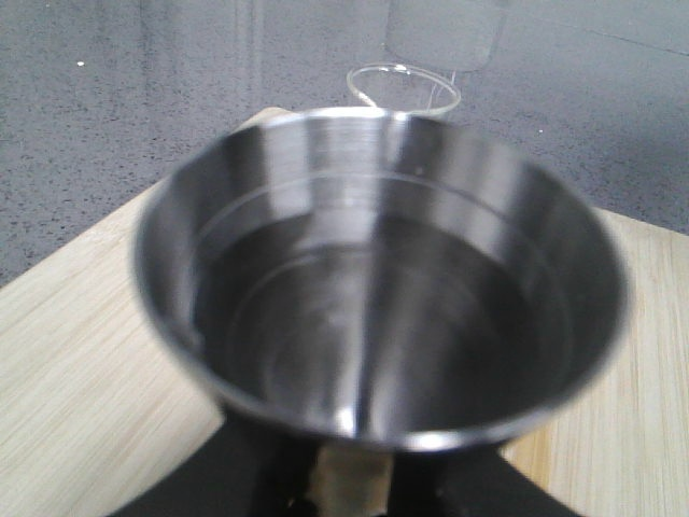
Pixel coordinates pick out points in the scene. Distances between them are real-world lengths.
A straight line from the point at (561,203) to the point at (142,382) would be 134 millimetres long.
Of the point at (289,480) and the point at (98,431), the more distant from the viewpoint is the point at (98,431).
The camera is separated from the point at (142,382) by 168 millimetres.
From the viewpoint of this photo, the point at (600,474) is 163 millimetres away.
In the comparison between the point at (561,203) and the point at (661,183), the closer to the camera is the point at (561,203).
